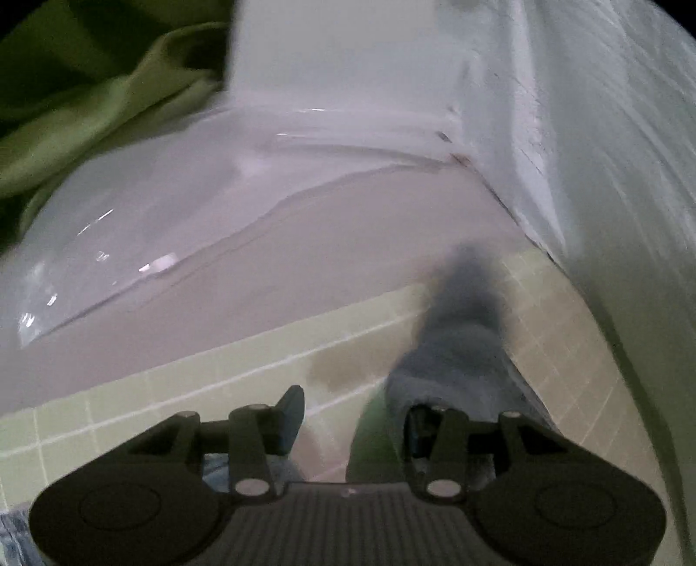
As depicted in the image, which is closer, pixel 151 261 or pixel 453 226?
pixel 151 261

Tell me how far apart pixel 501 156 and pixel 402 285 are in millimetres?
305

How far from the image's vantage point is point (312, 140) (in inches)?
14.64

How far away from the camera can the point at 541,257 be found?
1.340 feet

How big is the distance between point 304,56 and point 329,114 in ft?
0.307

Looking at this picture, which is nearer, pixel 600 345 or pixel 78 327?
pixel 78 327

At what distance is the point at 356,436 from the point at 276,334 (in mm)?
92

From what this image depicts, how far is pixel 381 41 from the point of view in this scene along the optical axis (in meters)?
0.338

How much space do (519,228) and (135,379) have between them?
499 millimetres

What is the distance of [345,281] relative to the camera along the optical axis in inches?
11.14

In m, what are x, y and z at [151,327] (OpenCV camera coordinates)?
(-0.138, 0.023, 0.196)

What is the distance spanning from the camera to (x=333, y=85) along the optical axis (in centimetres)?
36.6

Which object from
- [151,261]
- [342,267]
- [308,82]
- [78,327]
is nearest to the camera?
[78,327]

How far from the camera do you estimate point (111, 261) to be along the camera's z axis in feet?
0.671

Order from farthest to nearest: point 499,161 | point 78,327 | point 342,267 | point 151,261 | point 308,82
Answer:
1. point 499,161
2. point 308,82
3. point 342,267
4. point 151,261
5. point 78,327

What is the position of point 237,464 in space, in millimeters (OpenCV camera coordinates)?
(-25, 38, 63)

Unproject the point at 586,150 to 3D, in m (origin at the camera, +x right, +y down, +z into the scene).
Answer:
(0.301, -0.183, 0.294)

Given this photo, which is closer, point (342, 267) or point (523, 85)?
point (342, 267)

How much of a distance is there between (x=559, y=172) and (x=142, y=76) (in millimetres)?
508

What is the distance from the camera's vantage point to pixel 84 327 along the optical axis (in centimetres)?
17.1

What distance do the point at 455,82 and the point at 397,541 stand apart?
0.579 metres

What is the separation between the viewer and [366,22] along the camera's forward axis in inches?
12.18

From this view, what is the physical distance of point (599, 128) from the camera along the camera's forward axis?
0.263 metres
